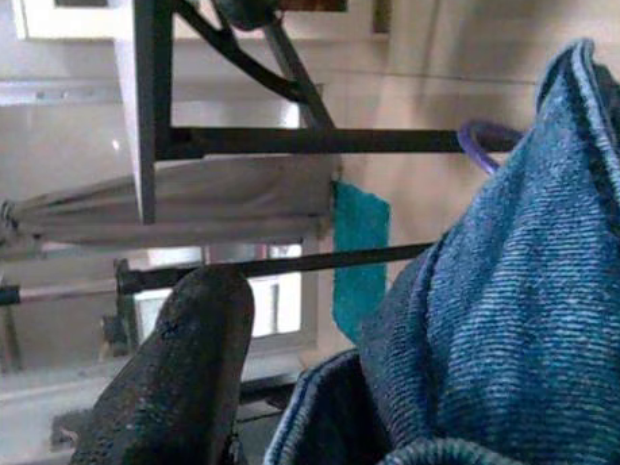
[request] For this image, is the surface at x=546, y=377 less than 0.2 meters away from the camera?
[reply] yep
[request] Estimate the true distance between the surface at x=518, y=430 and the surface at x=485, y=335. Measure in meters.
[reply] 0.014 meters
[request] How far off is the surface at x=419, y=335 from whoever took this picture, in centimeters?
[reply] 8.5 centimeters
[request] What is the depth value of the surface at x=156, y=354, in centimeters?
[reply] 7.0 centimeters
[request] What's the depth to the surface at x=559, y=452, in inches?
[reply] 2.5 inches
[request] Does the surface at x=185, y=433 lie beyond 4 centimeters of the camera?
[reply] yep
